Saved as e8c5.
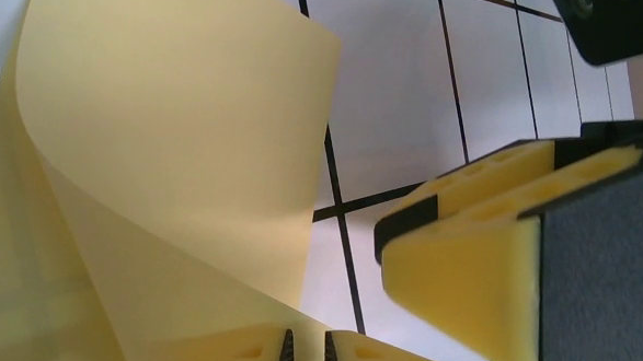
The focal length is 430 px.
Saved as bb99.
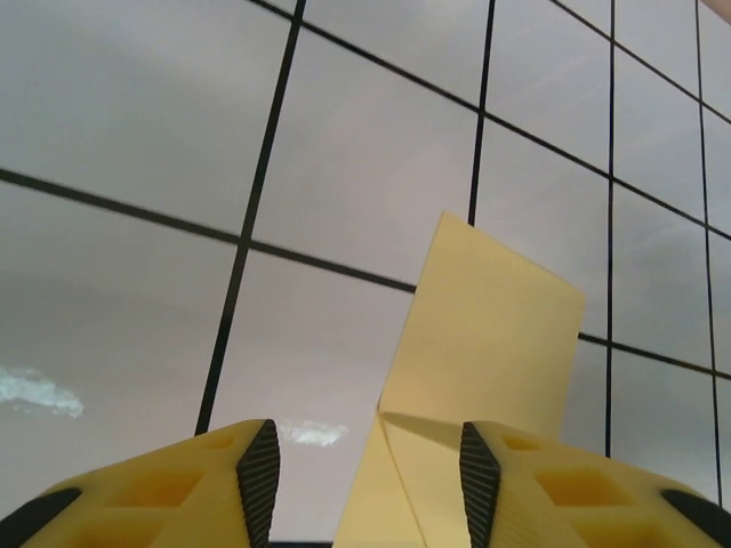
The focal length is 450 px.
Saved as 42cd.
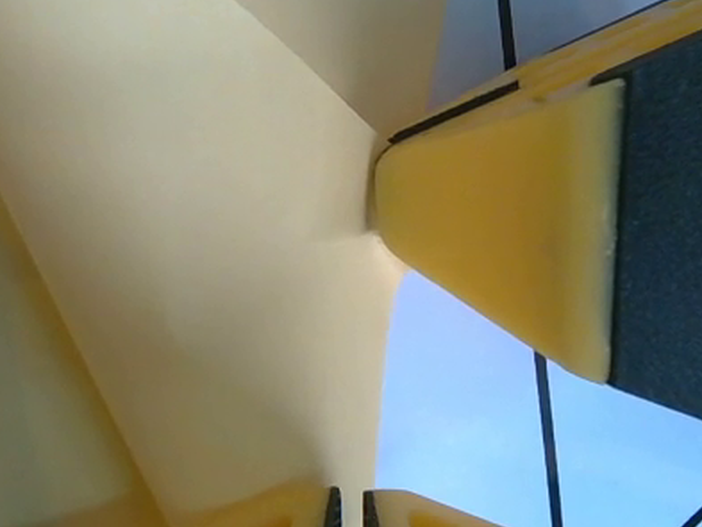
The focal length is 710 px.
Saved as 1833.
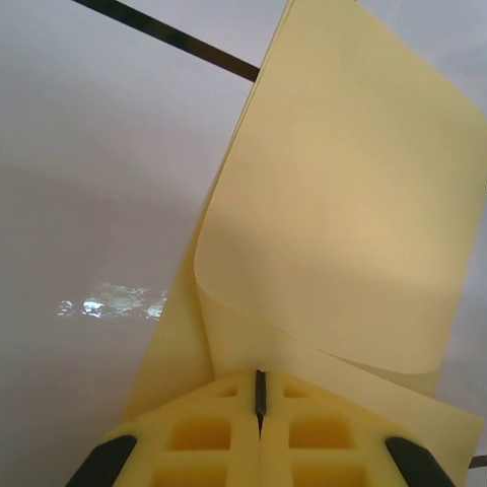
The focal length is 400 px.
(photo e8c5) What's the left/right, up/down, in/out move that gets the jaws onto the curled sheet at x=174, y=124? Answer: Left 0.038 m, up 0.035 m and forward 0.048 m
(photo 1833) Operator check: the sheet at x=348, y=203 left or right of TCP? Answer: Right
